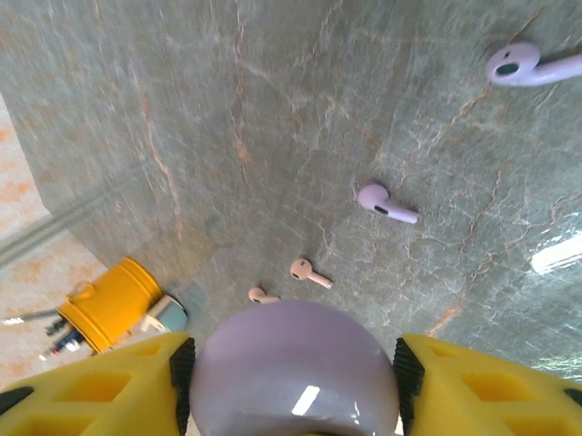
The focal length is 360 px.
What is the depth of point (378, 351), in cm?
7.7
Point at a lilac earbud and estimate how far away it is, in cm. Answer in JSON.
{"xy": [512, 67], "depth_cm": 11.3}
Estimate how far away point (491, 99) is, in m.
0.136
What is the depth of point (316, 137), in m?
0.197
